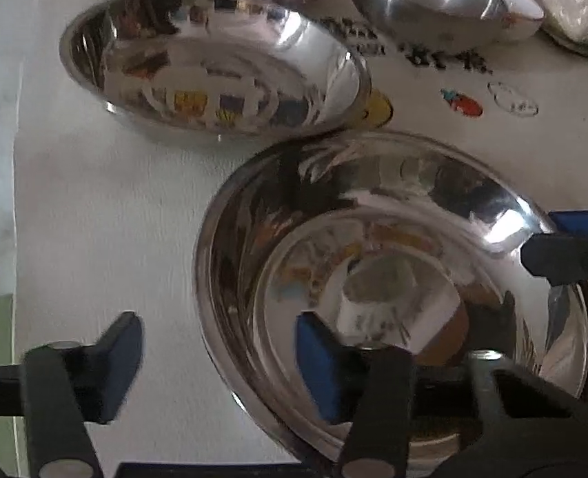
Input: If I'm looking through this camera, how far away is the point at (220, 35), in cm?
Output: Roughly 29.7 centimeters from the viewpoint.
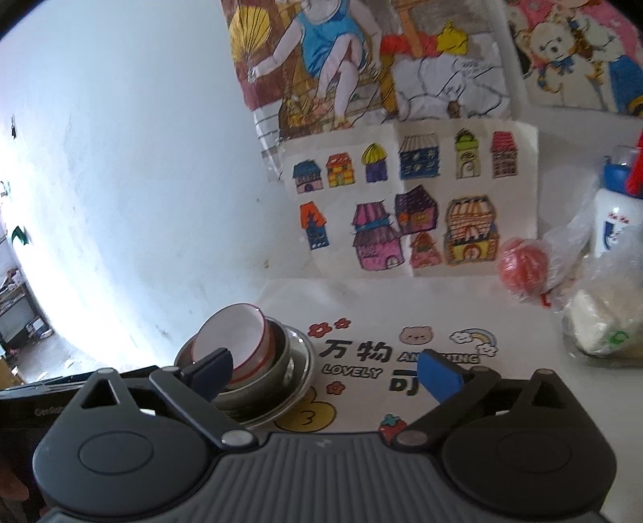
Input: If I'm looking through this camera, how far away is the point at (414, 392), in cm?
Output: Roughly 25.8 centimeters from the viewpoint.
